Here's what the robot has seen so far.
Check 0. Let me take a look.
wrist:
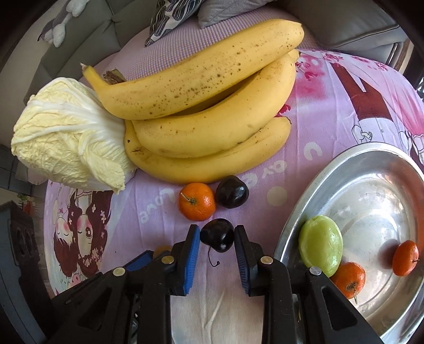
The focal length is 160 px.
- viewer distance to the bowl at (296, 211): 10.8 centimeters
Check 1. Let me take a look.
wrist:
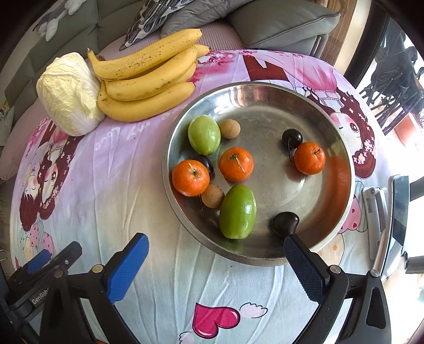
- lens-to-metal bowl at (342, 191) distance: 15.3 centimeters
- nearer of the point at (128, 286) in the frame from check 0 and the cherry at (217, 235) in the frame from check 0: the point at (128, 286) in the frame from check 0
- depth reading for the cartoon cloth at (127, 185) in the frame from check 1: 19.6 centimeters
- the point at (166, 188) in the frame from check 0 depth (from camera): 17.8 centimeters
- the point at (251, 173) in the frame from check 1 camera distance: 19.0 centimeters
